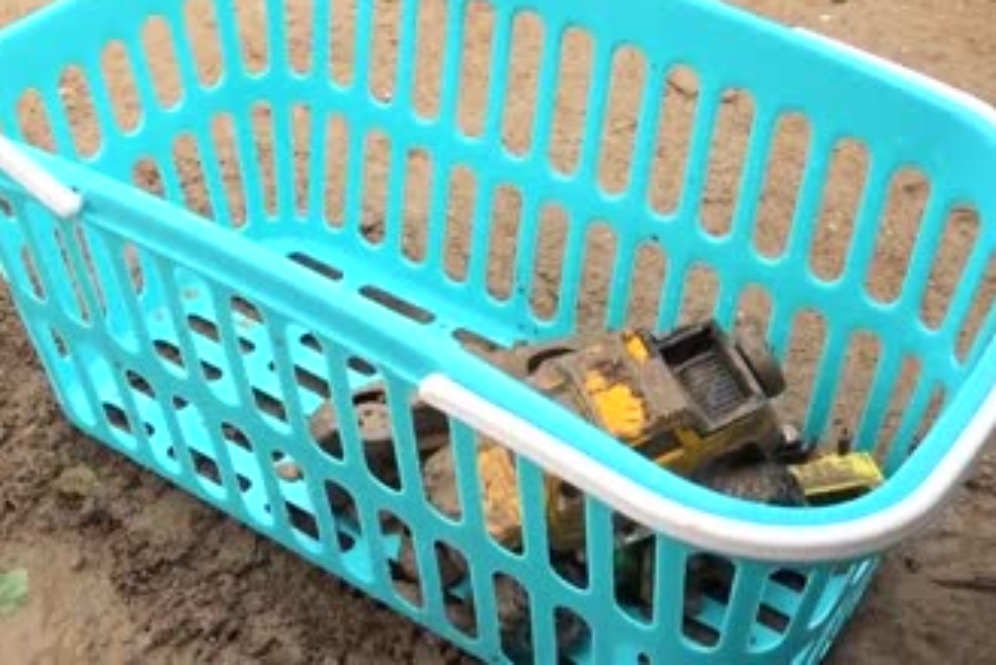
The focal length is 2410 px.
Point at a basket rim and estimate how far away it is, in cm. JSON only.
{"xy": [602, 450], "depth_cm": 80.0}
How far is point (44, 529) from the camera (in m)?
1.04
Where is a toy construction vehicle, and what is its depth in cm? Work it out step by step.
Location: (636, 411)
Edges: (426, 481), (778, 368)
Apparent size = √((778 − 426)² + (481 − 368)²) = 370 px
Actual size ≈ 14.8 cm
Distance from the camera = focal length × actual size ÷ apparent size = 2410 × 14.8 ÷ 370 = 96.4 cm
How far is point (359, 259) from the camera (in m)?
1.20
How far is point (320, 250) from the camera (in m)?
1.21
